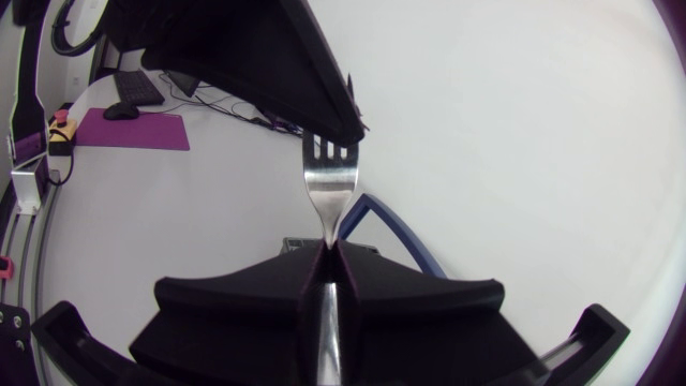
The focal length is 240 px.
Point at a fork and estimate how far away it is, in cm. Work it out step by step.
Location: (329, 160)
Edges: (308, 190), (353, 190)
Size in the image = 353 - 308 = 45 px
Physical size ~ 2.1 cm
Distance from the camera = focal length * physical size / size in the image = 240 * 2.1 / 45 = 11.2 cm
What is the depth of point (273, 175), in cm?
66.1
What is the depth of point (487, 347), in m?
0.029
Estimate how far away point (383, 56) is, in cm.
83.1
